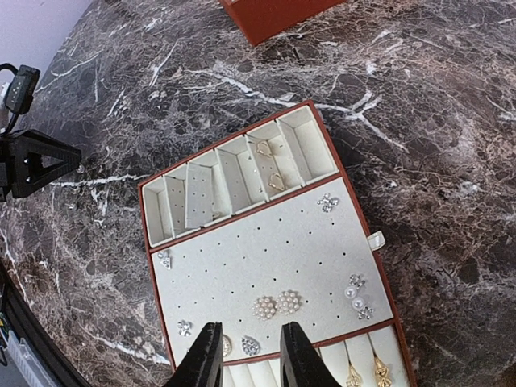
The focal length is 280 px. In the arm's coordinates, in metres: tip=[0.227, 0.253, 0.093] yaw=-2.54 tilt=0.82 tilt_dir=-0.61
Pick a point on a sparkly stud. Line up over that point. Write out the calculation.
Sparkly stud: pixel (264, 310)
Going straight down, the gripper lands at: (288, 315)
Error right in the image ≈ -0.014 m
Error up in the image ≈ 0.004 m
Image right, in the arm's axes = (cos(yaw), sin(yaw)) = (cos(-2.54), sin(-2.54)) = (-0.824, -0.566)
Image up, in the arm's axes = (-sin(yaw), cos(yaw)) = (0.566, -0.824)
Move = error right × image right + error up × image up = -0.014 × (-0.824, -0.566) + 0.004 × (0.566, -0.824) = (0.014, 0.005) m
Target = tip + move = (0.227, 0.253) + (0.014, 0.005) = (0.241, 0.258) m
Distance to move = √(0.014² + 0.005²) = 0.015 m
Lined up before the move (within 0.02 m)? 0.015 < 0.02, so yes
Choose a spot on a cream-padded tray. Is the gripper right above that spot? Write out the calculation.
Cream-padded tray: pixel (301, 249)
Going straight down, the gripper lands at: (288, 315)
Error right in the image ≈ 0.008 m
Error up in the image ≈ 0.038 m
Image right, in the arm's axes = (cos(yaw), sin(yaw)) = (cos(-2.54), sin(-2.54)) = (-0.824, -0.566)
Image up, in the arm's axes = (-sin(yaw), cos(yaw)) = (0.566, -0.824)
Move = error right × image right + error up × image up = 0.008 × (-0.824, -0.566) + 0.038 × (0.566, -0.824) = (0.015, -0.036) m
Target = tip + move = (0.227, 0.253) + (0.015, -0.036) = (0.242, 0.217) m
Distance to move = √(0.015² + (-0.036)²) = 0.039 m
Lined up (within 0.02 m)? 0.039 ≥ 0.02, so no
